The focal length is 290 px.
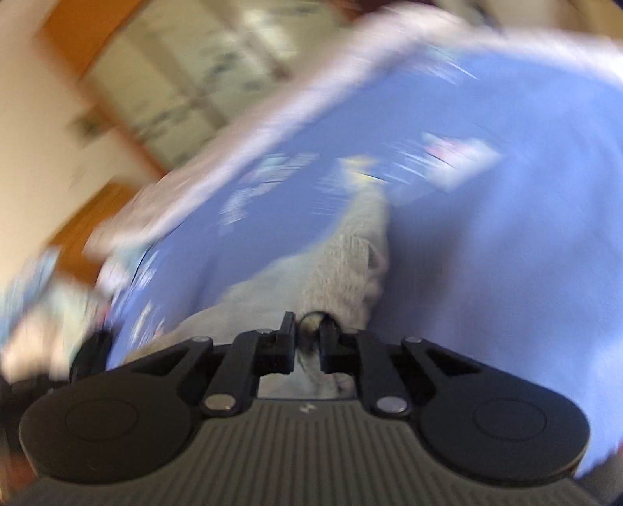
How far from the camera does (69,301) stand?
31.95 inches

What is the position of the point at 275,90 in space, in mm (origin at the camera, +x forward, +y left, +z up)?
(1246, 154, 767)

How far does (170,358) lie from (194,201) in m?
0.990

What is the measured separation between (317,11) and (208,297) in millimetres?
1993

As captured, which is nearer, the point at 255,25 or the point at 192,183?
the point at 192,183

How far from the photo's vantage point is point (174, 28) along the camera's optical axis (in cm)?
148.8

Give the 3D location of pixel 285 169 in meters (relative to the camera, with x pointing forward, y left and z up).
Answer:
(0.621, 0.048, 0.180)

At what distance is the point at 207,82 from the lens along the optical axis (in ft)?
5.852

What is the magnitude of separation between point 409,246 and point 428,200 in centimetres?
5.7

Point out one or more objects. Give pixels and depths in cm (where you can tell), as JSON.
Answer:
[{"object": "bed cover", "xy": [506, 253], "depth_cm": 16.5}, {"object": "pants", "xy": [343, 261]}]

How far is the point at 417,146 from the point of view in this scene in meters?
0.331

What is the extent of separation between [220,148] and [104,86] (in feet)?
5.191

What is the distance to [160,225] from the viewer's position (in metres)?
1.049

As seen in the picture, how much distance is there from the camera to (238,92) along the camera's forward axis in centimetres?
184.8

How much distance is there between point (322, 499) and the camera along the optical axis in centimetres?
3.3

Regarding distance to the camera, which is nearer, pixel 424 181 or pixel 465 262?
pixel 465 262

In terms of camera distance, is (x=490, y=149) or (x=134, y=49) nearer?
(x=490, y=149)

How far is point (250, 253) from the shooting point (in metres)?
0.440
